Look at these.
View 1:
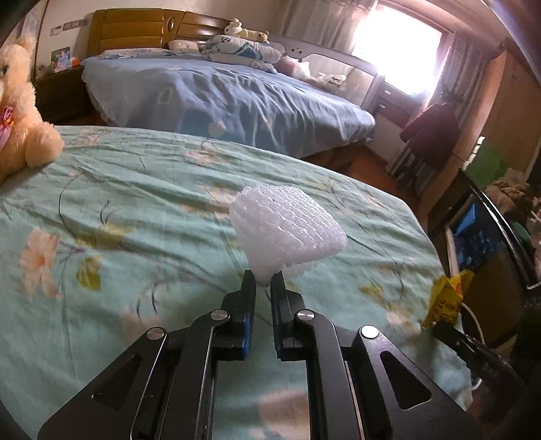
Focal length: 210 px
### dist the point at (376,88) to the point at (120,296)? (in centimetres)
206.2 centimetres.

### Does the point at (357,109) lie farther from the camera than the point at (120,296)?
Yes.

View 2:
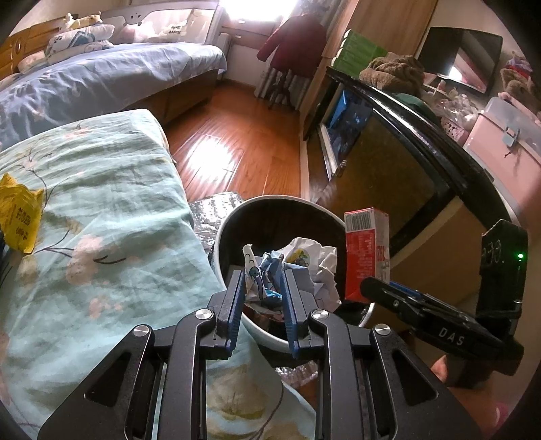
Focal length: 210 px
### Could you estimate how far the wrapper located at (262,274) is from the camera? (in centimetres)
11.8 centimetres.

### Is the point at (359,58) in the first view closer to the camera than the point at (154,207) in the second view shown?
No.

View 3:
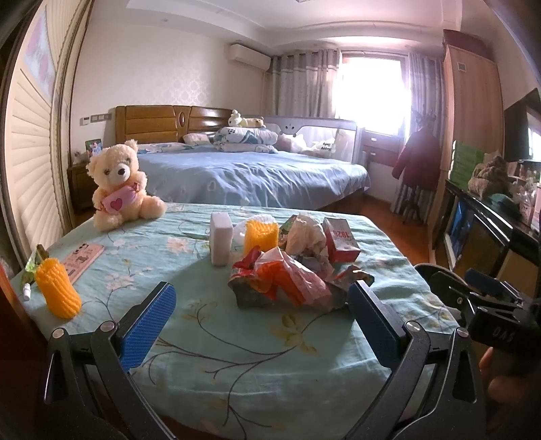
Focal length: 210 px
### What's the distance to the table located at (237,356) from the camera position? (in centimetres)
19.0 centimetres.

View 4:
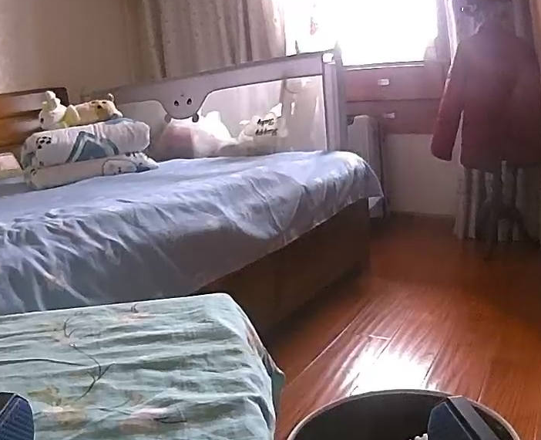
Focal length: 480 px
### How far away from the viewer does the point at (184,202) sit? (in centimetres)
113.6 centimetres.

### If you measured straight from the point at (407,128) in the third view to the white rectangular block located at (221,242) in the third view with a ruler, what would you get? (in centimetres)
279.1 centimetres.

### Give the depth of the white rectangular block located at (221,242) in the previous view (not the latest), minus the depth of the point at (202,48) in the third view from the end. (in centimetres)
-70.4 centimetres.

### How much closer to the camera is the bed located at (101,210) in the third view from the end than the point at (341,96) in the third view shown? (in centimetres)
238.4 centimetres.

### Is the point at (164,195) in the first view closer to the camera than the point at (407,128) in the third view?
Yes.

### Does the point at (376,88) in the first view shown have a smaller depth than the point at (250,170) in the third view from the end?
No.

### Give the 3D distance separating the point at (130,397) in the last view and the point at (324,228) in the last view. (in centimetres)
137.7 centimetres.

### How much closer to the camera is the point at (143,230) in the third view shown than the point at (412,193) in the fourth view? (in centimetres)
236.7 centimetres.

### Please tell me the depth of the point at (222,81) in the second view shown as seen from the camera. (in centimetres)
213.5 centimetres.

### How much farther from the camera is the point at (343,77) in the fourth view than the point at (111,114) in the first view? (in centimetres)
170.7 centimetres.

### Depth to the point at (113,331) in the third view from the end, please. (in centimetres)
9.4 centimetres.

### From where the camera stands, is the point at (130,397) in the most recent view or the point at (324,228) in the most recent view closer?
The point at (130,397) in the most recent view.

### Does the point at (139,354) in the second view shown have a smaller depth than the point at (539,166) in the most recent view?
Yes.

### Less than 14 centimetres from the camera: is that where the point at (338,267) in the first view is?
No.

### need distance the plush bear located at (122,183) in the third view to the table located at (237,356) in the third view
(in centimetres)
43.4 centimetres.

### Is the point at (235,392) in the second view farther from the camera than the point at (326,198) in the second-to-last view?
No.

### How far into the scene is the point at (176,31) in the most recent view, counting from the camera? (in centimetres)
336.0 centimetres.

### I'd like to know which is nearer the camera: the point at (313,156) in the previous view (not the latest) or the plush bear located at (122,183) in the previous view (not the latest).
The plush bear located at (122,183) in the previous view (not the latest).

